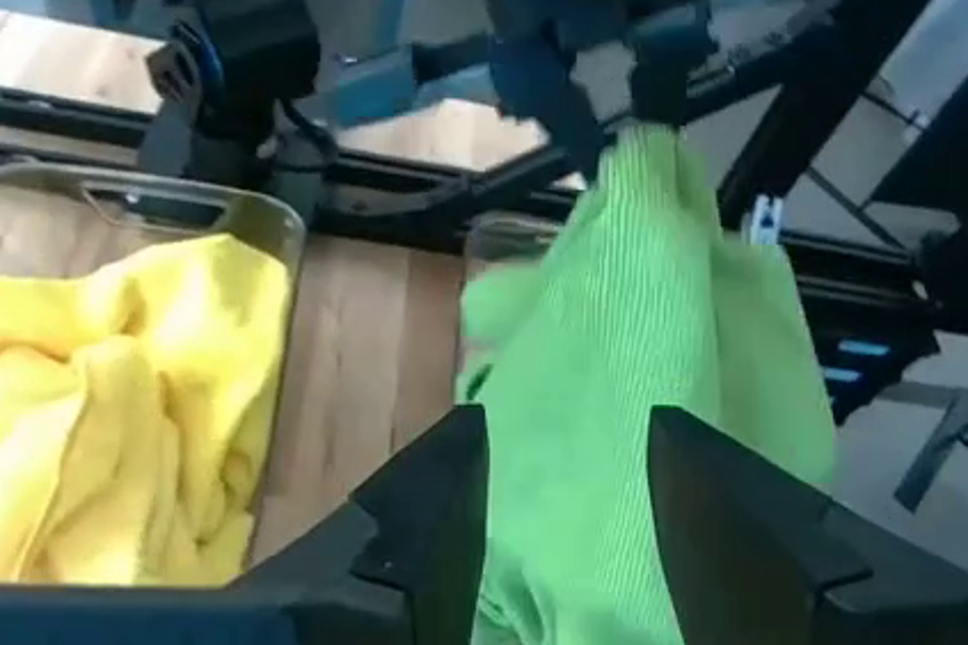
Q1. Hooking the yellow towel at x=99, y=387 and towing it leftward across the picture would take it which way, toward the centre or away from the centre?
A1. Away from the centre.

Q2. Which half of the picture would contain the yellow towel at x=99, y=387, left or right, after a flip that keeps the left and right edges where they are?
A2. Left.

